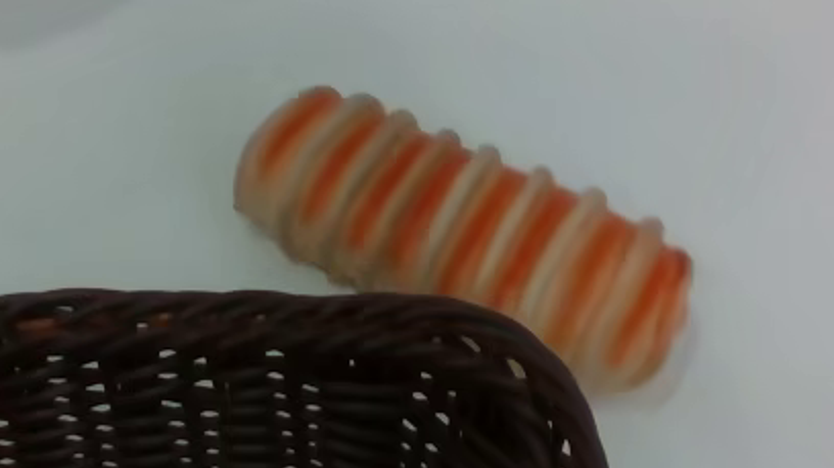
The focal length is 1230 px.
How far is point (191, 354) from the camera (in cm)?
25.4
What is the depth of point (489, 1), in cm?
47.6
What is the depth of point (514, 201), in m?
0.36
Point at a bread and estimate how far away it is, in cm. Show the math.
Position in the image: (475, 234)
Endpoints: (248, 145), (683, 328)
Apparent size = √((683 − 248)² + (328 − 145)²) = 472 px
Physical size ≈ 13.9 cm
Depth = focal length × physical size / apparent size = 1230 × 13.9 / 472 = 36.2 cm
